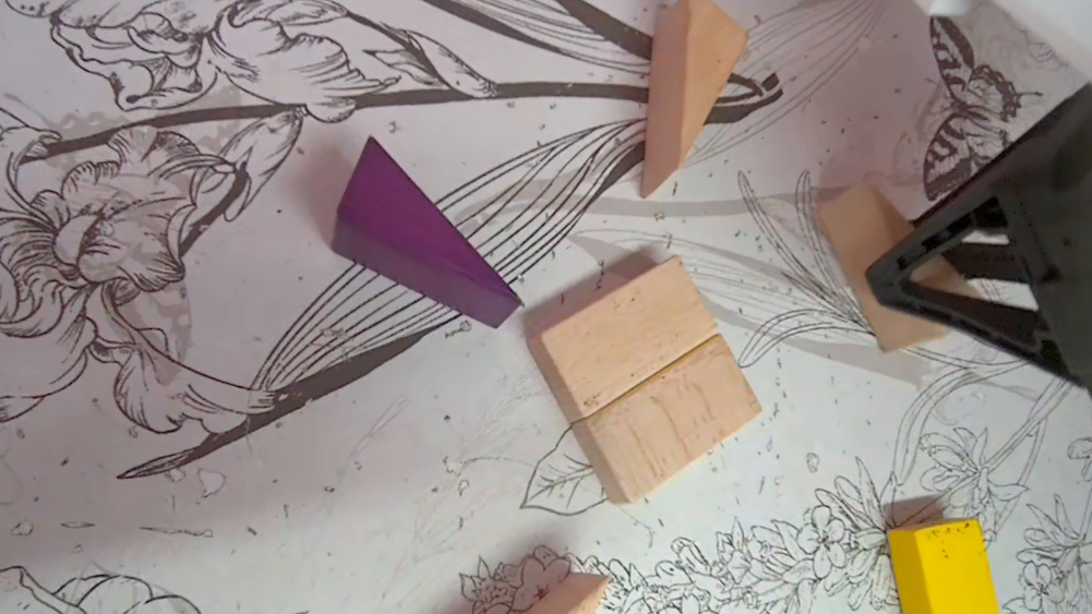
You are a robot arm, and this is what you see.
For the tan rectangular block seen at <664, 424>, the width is 3.0 cm.
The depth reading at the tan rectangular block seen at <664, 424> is 24.1 cm.
